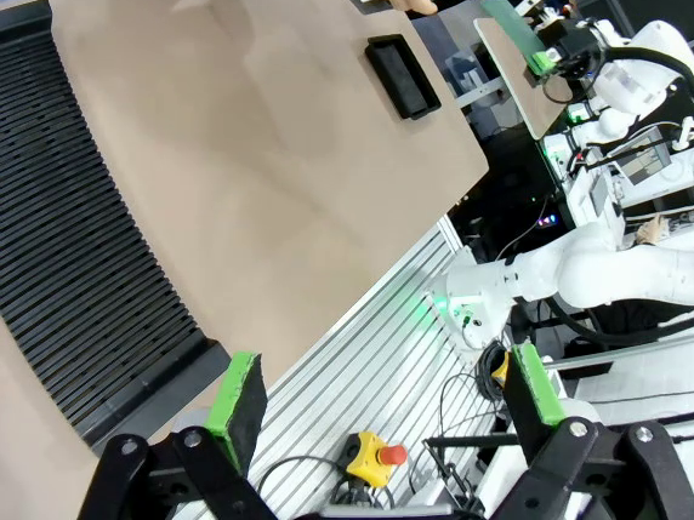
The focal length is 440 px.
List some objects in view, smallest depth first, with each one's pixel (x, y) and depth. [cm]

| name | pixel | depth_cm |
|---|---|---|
| black ribbed rack | [85, 300] | 35.1 |
| black plastic tray | [396, 64] | 89.2 |

